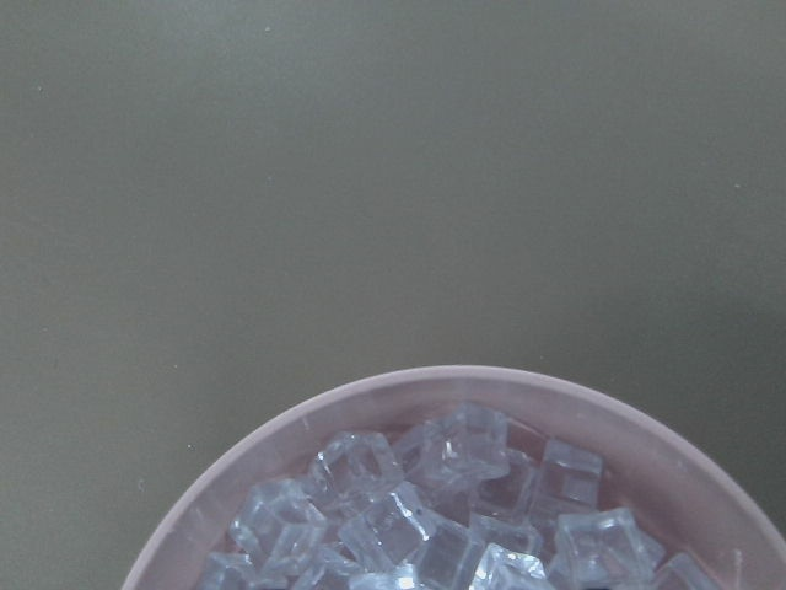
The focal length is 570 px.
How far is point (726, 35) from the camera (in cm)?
28.1
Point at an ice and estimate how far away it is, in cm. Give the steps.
Pixel: (276, 527)
Edge pixels: (249, 491), (307, 563)
Size in pixels = √((307 - 249)² + (563 - 491)²) = 92 px
True size ≈ 3.0 cm
Depth = focal length × true size / size in pixels = 570 × 3.0 / 92 = 18.6 cm
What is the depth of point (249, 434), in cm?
24.1
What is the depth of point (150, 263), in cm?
27.0
